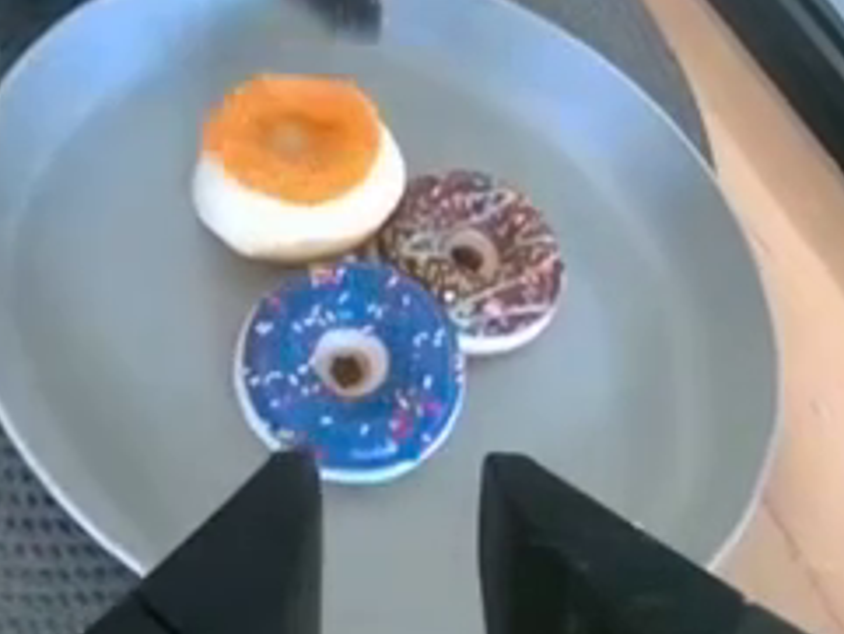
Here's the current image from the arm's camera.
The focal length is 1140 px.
the small sprinkled donut at (344, 359) measured width ... 5cm
